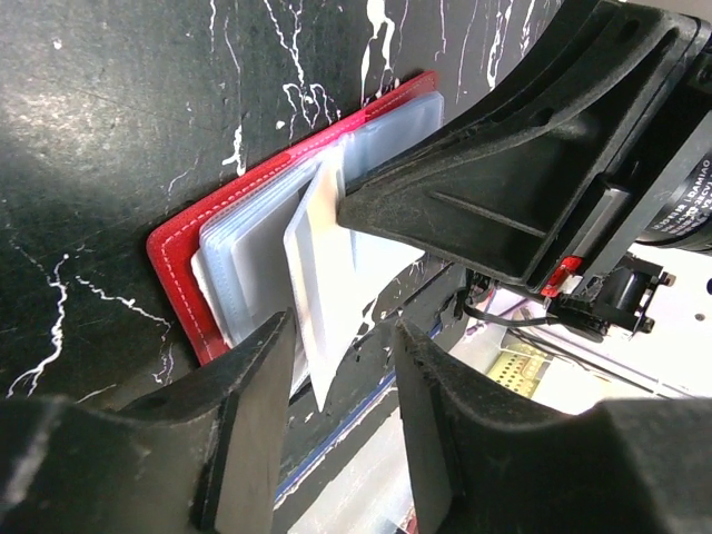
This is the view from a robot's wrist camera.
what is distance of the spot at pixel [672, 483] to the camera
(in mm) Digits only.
30
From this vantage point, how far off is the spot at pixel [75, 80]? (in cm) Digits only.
9.0
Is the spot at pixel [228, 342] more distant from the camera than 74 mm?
yes
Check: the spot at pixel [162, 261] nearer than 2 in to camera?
no
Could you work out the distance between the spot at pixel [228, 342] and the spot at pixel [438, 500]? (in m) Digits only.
0.100
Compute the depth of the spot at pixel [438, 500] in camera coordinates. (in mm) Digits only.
71
